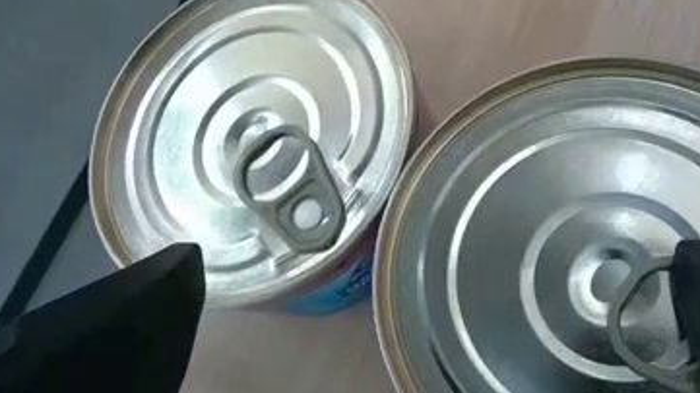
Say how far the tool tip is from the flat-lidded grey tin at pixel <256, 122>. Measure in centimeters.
5.4 centimeters
